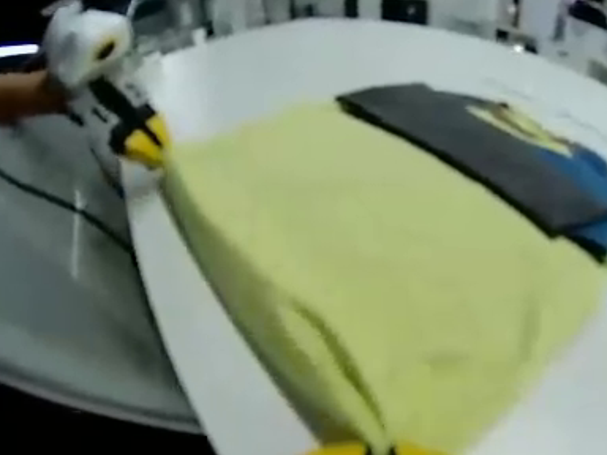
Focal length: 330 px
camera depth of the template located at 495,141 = 28.6 cm.
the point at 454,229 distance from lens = 18.7 cm.
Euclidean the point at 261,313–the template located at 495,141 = 27.9 cm.
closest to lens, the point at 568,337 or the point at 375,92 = The point at 568,337.
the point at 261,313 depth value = 15.5 cm.
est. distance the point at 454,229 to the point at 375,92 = 27.2 cm.
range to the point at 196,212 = 23.9 cm.
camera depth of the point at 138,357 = 16.7 cm.
